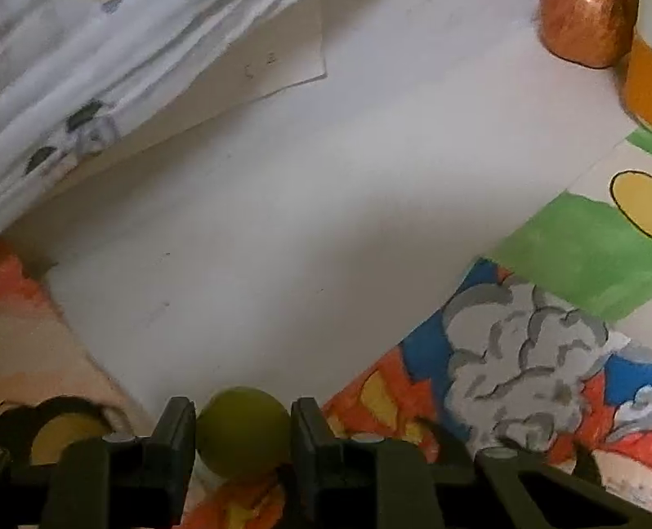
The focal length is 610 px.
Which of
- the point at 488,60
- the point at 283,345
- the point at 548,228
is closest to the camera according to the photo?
the point at 283,345

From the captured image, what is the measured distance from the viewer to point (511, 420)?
0.179 m

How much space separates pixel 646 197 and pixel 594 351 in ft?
0.339

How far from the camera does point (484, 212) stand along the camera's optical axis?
249 millimetres

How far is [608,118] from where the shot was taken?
29.8cm

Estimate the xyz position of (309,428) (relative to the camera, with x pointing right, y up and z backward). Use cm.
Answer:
(-0.3, -3.0, -11.1)

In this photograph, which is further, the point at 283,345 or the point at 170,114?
the point at 170,114

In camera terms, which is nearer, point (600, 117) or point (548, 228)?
point (548, 228)

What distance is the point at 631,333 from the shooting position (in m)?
0.194

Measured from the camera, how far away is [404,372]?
0.641 feet

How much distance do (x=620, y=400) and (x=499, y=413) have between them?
0.041m

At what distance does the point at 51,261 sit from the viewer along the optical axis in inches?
9.11

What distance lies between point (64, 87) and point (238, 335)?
0.104m

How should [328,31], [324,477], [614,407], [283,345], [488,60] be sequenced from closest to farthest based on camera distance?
[324,477] < [614,407] < [283,345] < [328,31] < [488,60]

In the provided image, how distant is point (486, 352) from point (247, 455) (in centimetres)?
9.8

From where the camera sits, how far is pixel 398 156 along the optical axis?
278 mm

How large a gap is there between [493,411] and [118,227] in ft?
0.542

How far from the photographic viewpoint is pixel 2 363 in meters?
0.198

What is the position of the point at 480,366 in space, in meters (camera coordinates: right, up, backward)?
(0.051, -0.033, -0.194)

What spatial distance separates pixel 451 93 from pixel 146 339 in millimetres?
204

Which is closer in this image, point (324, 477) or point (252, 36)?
point (324, 477)

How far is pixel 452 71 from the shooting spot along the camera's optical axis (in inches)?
12.96

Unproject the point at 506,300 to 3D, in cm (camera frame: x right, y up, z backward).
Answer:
(6.4, -1.2, -21.1)
